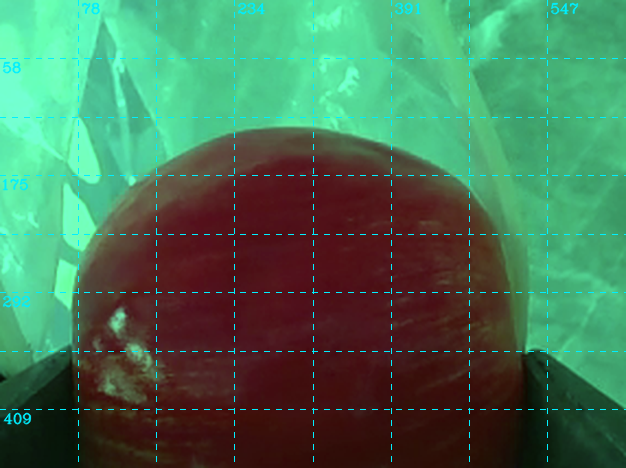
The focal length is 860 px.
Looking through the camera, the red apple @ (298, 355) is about 11 centimetres away.
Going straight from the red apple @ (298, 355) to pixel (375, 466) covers 2 centimetres.
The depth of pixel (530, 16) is 30 centimetres.
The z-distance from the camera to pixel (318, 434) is 11 centimetres.
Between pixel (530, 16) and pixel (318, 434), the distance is 22 centimetres.
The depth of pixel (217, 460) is 11 centimetres.
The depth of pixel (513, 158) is 31 centimetres.
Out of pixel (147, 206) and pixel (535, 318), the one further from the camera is pixel (535, 318).
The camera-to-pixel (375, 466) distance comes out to 11 centimetres.
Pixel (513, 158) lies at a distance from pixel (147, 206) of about 21 centimetres.
